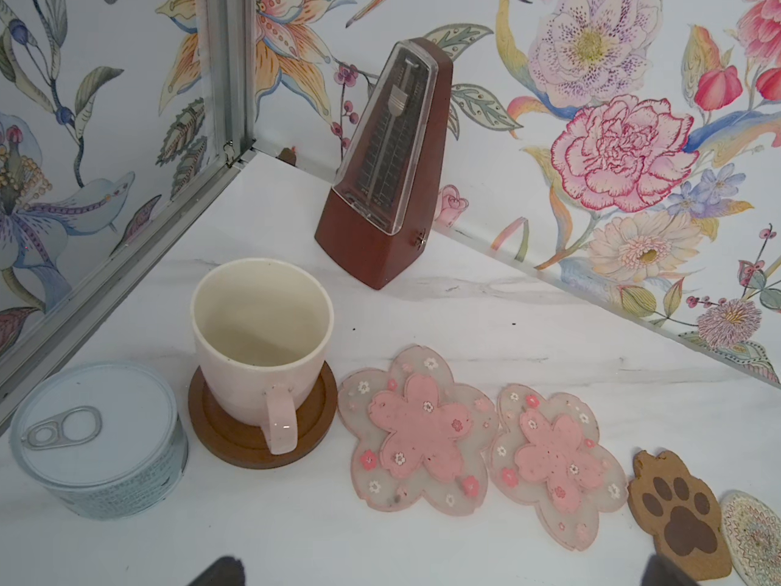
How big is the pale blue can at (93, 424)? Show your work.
Real size: about 9.0 cm
Opposite edges: (76, 366), (121, 518)
Size in pixels = sqrt((121 - 76)^2 + (518 - 366)^2) = 159 px
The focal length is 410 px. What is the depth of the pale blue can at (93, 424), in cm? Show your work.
Distance = focal length * real size / size in pixels = 410 * 9.0 / 159 = 23.2 cm
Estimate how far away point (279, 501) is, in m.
0.300
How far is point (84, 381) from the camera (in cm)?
24.0
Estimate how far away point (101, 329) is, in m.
0.318
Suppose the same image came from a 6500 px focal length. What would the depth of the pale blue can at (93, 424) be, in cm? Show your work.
Distance = focal length * real size / size in pixels = 6500 * 9.0 / 159 = 367.9 cm
